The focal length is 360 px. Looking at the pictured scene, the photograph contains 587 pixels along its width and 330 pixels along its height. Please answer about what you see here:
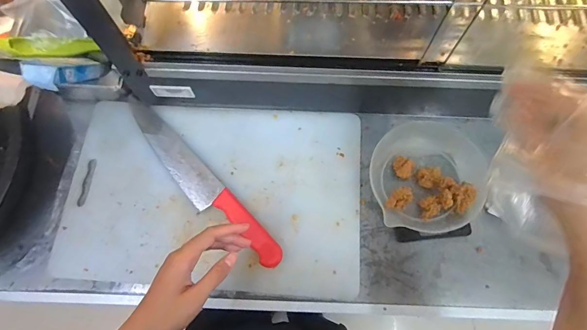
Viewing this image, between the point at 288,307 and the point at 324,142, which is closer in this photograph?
the point at 288,307

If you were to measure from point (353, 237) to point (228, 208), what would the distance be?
186 mm

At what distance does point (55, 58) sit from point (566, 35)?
755 millimetres

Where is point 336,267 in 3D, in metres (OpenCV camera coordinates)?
(0.060, 0.144, 0.505)

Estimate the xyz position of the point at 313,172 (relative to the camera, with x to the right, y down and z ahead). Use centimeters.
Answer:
(3.1, 1.1, 55.4)

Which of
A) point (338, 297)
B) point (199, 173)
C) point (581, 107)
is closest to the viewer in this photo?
point (581, 107)

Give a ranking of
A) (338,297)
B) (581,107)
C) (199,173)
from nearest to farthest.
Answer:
1. (581,107)
2. (338,297)
3. (199,173)

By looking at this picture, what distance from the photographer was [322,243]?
1.699 ft

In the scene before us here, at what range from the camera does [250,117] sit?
1.951 ft

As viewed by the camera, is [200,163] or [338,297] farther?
[200,163]

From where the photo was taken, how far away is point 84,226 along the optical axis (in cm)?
53.1

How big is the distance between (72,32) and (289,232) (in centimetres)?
45.4

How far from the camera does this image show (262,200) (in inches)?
21.17

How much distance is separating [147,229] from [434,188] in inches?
16.45

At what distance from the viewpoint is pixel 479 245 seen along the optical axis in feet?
1.676

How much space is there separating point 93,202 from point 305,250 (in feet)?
1.079

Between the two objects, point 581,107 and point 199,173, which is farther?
point 199,173

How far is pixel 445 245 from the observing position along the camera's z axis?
51.1 cm

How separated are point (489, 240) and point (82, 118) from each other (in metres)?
0.658

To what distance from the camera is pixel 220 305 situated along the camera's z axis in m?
0.491

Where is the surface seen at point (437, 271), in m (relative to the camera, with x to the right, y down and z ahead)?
(0.201, 0.148, 0.504)

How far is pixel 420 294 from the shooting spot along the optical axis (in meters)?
0.493

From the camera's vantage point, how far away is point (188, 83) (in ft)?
1.898
